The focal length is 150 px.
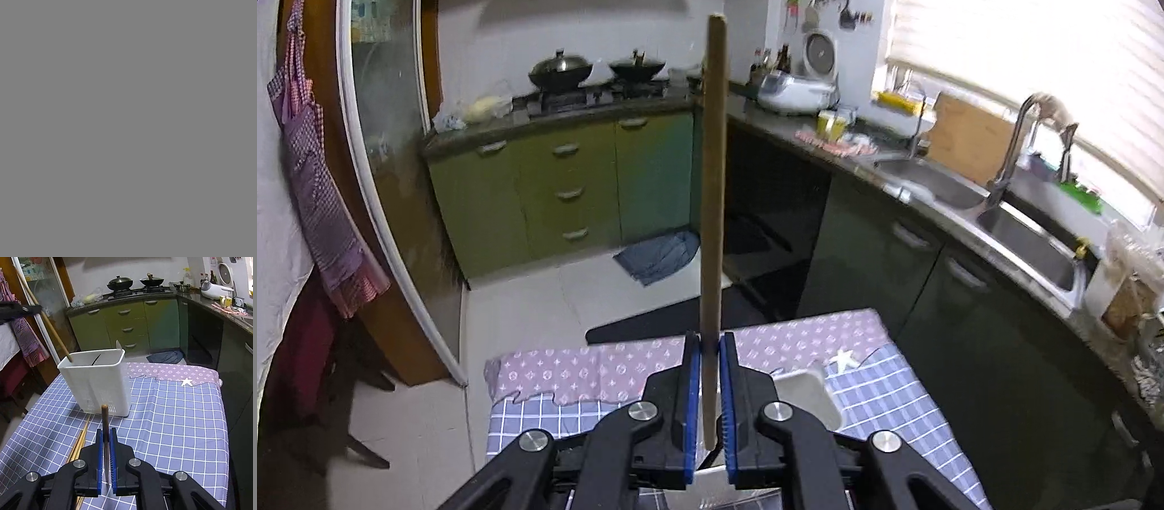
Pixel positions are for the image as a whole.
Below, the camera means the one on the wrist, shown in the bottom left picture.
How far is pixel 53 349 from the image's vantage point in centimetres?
121.7

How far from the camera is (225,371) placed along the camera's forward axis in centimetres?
86.5

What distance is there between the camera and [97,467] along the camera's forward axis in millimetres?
75

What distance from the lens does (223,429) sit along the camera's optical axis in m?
0.295

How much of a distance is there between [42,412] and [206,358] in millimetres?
1247

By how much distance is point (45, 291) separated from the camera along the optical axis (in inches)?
44.88

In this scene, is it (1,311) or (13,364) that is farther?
(13,364)

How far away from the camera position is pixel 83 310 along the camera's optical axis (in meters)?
1.534

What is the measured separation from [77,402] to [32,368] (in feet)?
4.505

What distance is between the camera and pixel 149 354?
1.966 meters

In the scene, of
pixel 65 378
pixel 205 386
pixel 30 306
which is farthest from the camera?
pixel 205 386

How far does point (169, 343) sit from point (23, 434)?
6.094 feet

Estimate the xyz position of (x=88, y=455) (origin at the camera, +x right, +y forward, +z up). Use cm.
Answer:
(-2.3, 8.5, -4.6)

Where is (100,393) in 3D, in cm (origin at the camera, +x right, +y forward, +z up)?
(-5.6, 33.0, -2.2)

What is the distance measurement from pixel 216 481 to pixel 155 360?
1711 mm

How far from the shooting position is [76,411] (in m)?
0.411

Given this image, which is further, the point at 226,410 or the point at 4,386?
the point at 4,386
